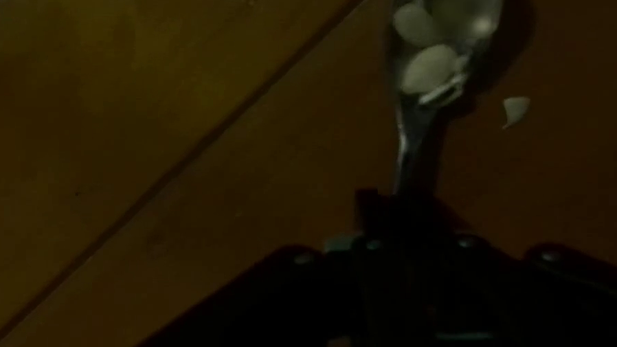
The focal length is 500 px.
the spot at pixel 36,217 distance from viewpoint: 17.7 centimeters
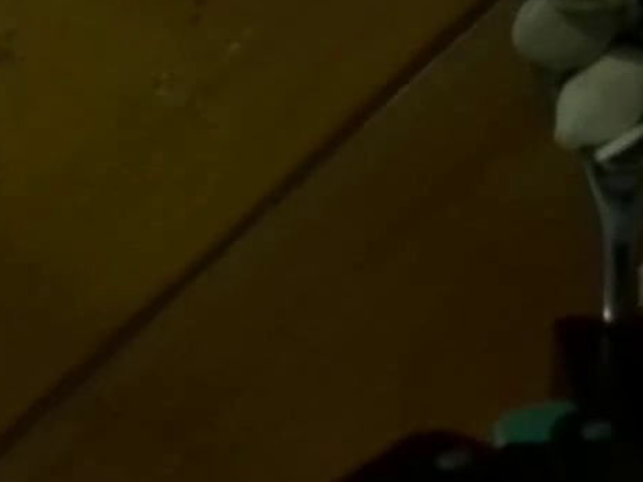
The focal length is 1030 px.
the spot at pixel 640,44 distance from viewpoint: 16.0 centimeters
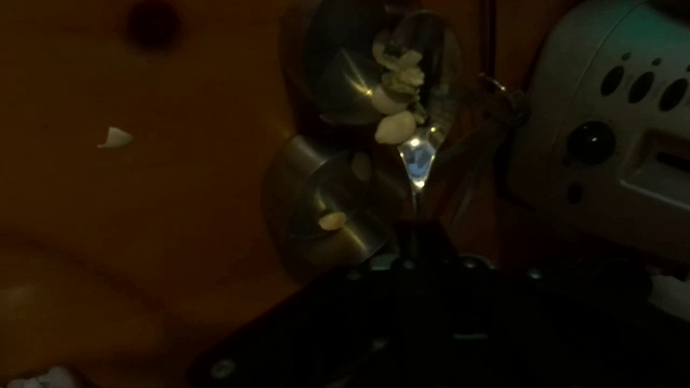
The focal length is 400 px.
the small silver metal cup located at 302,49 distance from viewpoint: 15.1 centimeters
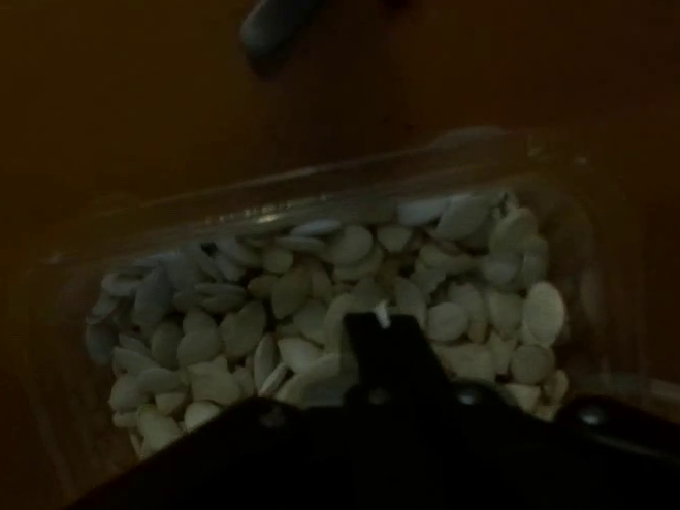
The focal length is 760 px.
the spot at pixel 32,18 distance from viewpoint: 25.3 centimeters
